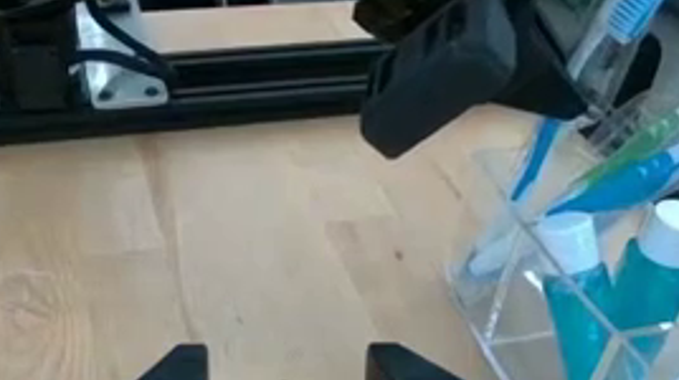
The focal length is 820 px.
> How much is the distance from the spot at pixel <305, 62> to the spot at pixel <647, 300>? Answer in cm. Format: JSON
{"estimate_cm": 31.1}
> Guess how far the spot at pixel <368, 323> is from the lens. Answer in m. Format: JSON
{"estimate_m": 0.423}
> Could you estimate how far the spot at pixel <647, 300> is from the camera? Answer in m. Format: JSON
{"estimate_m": 0.374}
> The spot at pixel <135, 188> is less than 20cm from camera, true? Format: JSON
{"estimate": false}
